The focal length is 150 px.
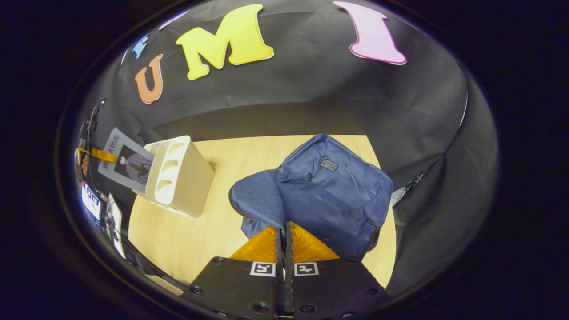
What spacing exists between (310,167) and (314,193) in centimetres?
7.9

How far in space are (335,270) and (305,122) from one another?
46.1 centimetres

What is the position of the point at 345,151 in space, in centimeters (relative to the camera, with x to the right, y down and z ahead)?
(17.2, -6.7, 36.3)

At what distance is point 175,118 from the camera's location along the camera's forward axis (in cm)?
50.4

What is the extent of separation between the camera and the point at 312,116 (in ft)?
1.369

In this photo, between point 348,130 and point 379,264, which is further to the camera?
point 348,130

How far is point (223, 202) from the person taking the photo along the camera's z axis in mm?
416

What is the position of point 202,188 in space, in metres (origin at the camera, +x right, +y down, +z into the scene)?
(-0.246, 0.053, 0.414)

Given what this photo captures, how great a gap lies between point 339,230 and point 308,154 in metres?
0.225

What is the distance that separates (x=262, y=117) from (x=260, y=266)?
485mm

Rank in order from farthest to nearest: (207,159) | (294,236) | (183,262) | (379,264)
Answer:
(207,159) → (183,262) → (379,264) → (294,236)

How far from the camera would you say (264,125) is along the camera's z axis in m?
0.495

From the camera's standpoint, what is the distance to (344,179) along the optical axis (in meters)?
0.335

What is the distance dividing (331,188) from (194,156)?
386 millimetres

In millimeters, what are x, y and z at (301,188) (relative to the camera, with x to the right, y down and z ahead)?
(46, 37, 328)

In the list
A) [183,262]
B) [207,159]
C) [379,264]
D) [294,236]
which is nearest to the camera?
[294,236]

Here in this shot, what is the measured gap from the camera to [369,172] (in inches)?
12.76

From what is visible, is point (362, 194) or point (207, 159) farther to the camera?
point (207, 159)

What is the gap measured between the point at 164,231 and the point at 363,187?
67.8 centimetres

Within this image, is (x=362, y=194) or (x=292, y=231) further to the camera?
(x=362, y=194)

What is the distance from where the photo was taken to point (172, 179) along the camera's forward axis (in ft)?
1.104

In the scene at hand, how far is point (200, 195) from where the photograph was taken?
399 mm

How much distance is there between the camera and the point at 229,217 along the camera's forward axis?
15.07 inches
